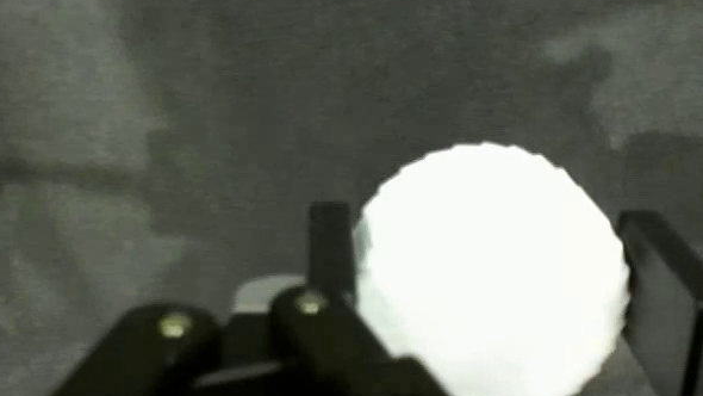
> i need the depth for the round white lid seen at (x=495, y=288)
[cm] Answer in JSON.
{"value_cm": 15.8}
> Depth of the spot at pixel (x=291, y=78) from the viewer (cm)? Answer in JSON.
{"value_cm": 20.8}
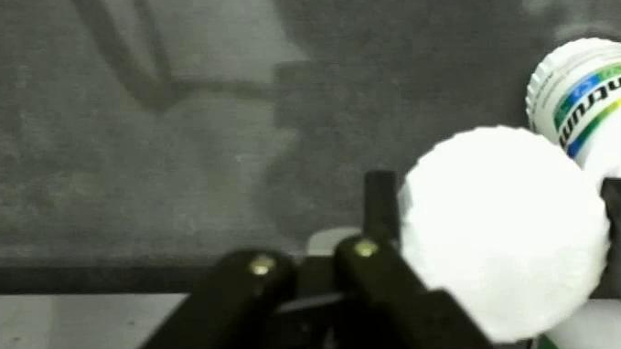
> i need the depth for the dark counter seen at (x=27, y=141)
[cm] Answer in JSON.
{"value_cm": 29.7}
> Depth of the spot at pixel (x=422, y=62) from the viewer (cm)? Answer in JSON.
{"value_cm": 26.5}
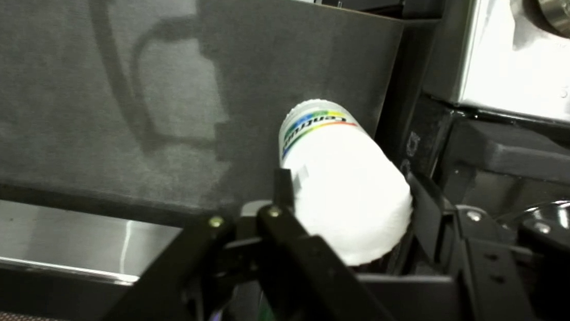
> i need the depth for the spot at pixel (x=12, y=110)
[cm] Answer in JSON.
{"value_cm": 25.7}
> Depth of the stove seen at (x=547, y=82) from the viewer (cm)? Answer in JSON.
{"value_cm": 18.6}
